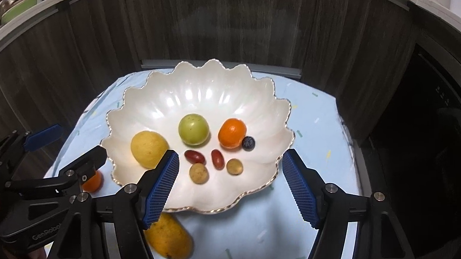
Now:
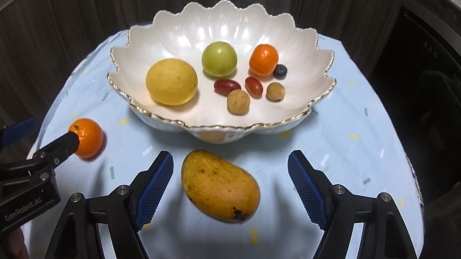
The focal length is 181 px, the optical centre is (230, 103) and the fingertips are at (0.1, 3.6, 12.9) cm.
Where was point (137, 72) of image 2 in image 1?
[127, 133]
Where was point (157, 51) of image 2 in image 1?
[148, 111]
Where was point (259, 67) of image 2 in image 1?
[225, 141]
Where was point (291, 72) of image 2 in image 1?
[259, 144]
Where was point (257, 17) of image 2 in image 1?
[240, 81]
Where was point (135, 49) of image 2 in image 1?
[128, 110]
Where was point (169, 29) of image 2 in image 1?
[160, 89]
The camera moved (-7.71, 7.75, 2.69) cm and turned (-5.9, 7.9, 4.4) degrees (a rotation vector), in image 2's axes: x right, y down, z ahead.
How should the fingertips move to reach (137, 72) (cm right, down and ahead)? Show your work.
In image 1: (127, 133)
Lens distortion: too large to triangulate
Depth by eye: about 21.2 cm
Right of the camera: about -12.1 cm
Down from the camera: about -4.0 cm
Offset = (right, down, depth) - fingertips = (-12.1, -4.0, 21.2) - (0.1, 3.6, 12.9) = (-12.2, -7.6, 8.3) cm
Would the fingertips close on that exact spot? no
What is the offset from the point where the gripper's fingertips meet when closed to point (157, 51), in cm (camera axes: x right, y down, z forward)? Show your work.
In image 1: (148, 111)
Lens distortion: too large to triangulate
Depth by eye: about 26.1 cm
Right of the camera: about -11.5 cm
Down from the camera: about -8.3 cm
Offset = (right, down, depth) - fingertips = (-11.5, -8.3, 26.1) - (0.1, 3.6, 12.9) = (-11.6, -11.9, 13.2) cm
Would the fingertips close on that exact spot? no
